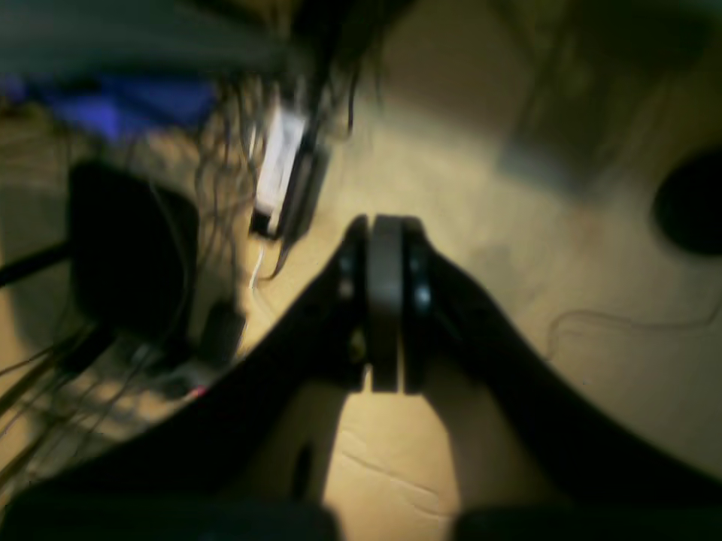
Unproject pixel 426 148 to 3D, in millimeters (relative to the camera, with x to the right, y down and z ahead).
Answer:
(40, -74, 248)

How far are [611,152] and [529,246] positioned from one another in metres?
0.071

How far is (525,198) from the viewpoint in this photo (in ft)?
0.809

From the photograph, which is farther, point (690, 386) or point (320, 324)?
point (690, 386)

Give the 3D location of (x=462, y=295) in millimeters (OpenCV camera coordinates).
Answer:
(21, 5, 83)

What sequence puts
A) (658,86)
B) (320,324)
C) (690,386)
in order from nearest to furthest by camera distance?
(320,324) < (658,86) < (690,386)

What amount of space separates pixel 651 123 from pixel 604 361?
0.157 meters

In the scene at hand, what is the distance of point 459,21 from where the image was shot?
8.64 inches

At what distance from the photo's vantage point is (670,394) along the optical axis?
27.3 centimetres

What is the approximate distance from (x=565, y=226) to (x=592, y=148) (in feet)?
0.157

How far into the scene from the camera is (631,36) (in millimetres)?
204

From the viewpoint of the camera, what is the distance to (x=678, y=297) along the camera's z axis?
0.814 feet

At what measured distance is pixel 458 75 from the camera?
9.05 inches

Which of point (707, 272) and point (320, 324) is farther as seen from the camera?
point (707, 272)

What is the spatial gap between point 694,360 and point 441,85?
246 mm

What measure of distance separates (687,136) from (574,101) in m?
0.066

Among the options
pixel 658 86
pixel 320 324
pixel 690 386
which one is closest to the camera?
pixel 320 324

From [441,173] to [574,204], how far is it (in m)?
0.083

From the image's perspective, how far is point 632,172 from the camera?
0.750ft

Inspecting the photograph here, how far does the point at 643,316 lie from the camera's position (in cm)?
25.7

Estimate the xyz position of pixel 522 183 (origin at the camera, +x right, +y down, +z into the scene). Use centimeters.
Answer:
(9.8, -5.3, 24.4)

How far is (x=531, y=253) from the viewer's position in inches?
10.17

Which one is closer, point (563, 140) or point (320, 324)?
point (320, 324)
